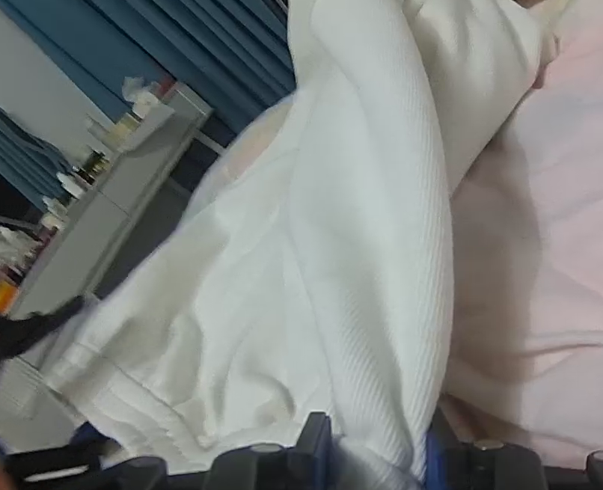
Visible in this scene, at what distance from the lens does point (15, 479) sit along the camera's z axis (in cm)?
32.8

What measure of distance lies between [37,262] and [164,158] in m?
0.578

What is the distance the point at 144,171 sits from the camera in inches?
65.78

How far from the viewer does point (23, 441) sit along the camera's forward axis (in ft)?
4.186

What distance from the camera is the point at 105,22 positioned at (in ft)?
6.261

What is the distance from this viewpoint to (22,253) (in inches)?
61.76

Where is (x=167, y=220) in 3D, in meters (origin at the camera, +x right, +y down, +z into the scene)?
(-0.527, -0.102, 2.144)

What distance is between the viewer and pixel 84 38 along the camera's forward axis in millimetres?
1939

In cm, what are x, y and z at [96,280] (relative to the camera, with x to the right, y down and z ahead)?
(-55.1, 8.5, 142.5)

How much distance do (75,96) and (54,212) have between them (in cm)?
63.9

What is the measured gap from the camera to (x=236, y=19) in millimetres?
1770

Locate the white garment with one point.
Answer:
(332, 247)

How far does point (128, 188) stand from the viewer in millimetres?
1613

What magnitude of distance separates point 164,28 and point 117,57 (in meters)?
0.252
